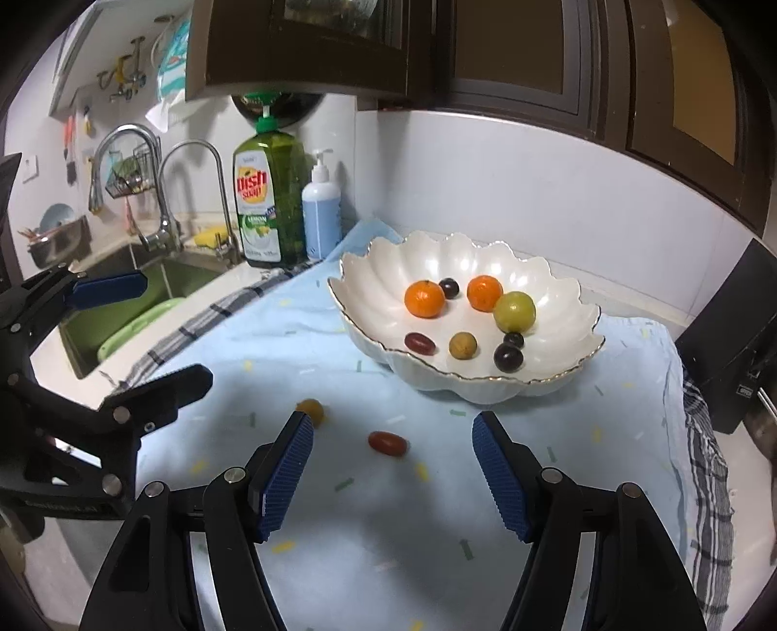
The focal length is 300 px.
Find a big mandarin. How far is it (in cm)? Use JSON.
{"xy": [425, 296], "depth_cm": 32.5}
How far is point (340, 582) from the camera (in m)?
0.131
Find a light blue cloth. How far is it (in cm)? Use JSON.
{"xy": [392, 544], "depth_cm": 15.4}
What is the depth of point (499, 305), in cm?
31.1
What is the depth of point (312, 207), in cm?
40.3
